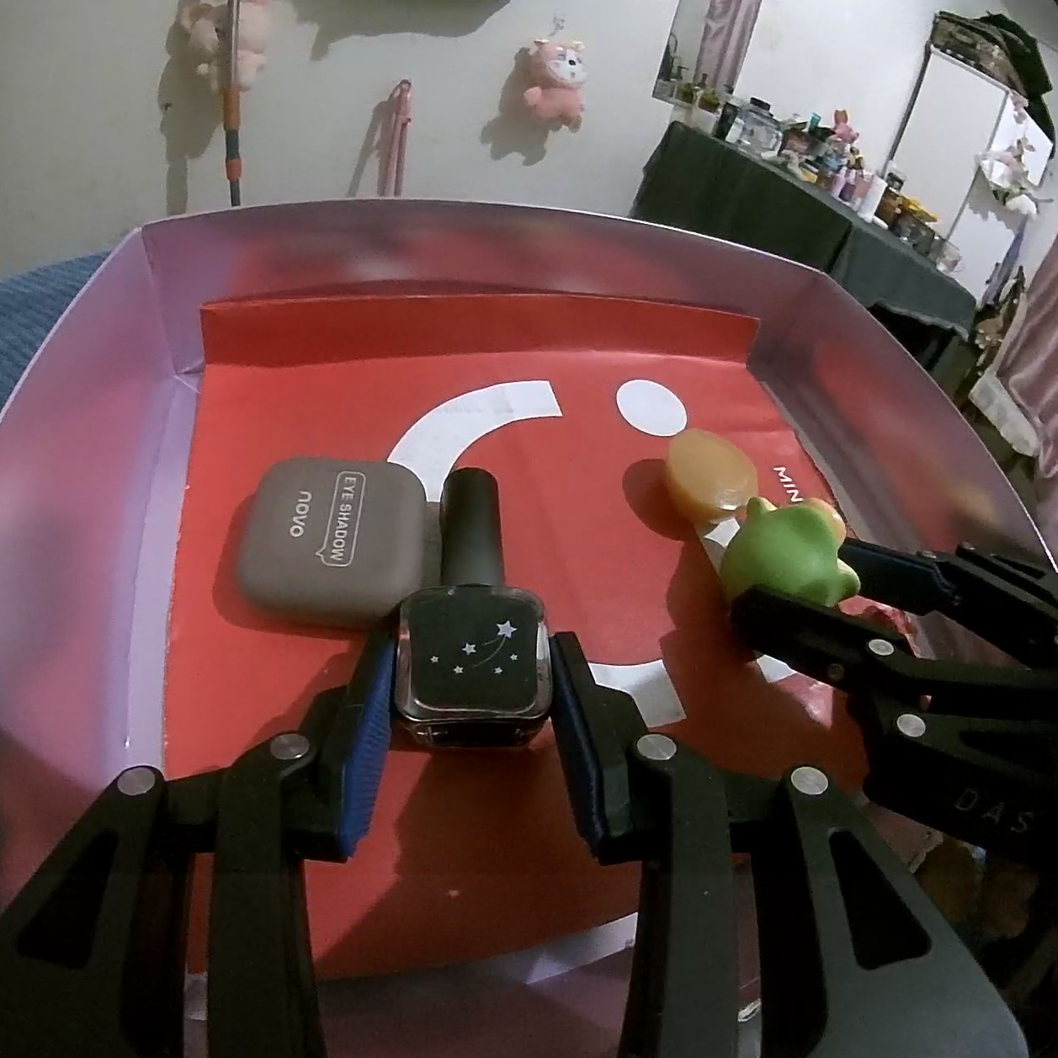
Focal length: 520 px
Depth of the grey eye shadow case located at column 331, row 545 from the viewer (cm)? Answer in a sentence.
The camera is separated from the grey eye shadow case located at column 331, row 545 by 12.7 cm.

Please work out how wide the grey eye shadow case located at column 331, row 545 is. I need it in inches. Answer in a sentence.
Edge to edge, the grey eye shadow case located at column 331, row 545 spans 1.9 in.

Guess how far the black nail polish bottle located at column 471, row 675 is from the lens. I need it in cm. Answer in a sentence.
Relative to the camera, the black nail polish bottle located at column 471, row 675 sits at a depth of 10.6 cm.

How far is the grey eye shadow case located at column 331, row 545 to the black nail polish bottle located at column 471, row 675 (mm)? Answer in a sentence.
The distance of the grey eye shadow case located at column 331, row 545 from the black nail polish bottle located at column 471, row 675 is about 48 mm.

